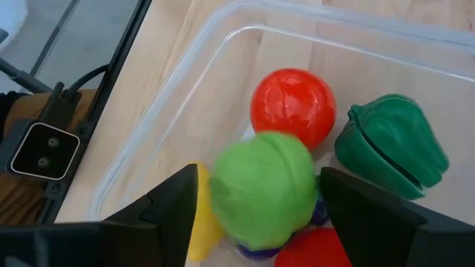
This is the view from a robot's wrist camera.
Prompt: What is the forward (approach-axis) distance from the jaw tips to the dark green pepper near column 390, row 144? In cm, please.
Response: 1.2 centimeters in the pointing direction.

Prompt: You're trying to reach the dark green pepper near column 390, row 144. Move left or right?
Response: Should be right.

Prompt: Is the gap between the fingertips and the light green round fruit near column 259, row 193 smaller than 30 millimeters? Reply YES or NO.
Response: YES

